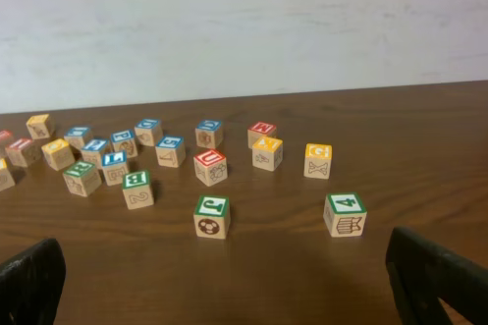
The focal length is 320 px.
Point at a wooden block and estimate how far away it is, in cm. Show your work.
Position in the image: (211, 161)
Endpoints: (195, 173), (226, 161)
Apparent size = √((226 − 195)² + (173 − 161)²) = 33 px
Physical size ≈ 4.3 cm
Distance from the camera = focal length × physical size ÷ apparent size = 320 × 4.3 ÷ 33 = 41.7 cm
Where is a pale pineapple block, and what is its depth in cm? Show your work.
Position in the image: (267, 146)
Endpoints: (267, 136), (267, 169)
Apparent size = 169 − 136 = 33 px
Physical size ≈ 4.2 cm
Distance from the camera = focal length × physical size ÷ apparent size = 320 × 4.2 ÷ 33 = 40.7 cm
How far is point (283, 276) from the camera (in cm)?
27.8
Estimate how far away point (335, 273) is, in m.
0.28
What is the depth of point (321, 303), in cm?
25.4
